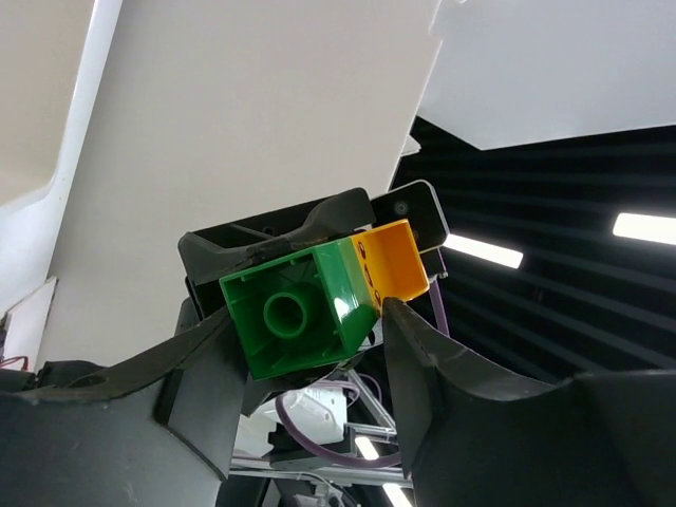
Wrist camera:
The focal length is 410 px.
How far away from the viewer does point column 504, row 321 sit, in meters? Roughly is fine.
approximately 2.88 meters
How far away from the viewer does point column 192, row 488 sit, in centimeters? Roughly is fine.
approximately 8 centimeters
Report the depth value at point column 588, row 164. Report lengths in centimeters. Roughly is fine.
approximately 254 centimeters
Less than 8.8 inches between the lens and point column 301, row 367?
yes
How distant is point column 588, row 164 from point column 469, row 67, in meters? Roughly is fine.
approximately 1.89 meters
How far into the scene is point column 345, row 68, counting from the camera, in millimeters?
approximately 768 millimeters
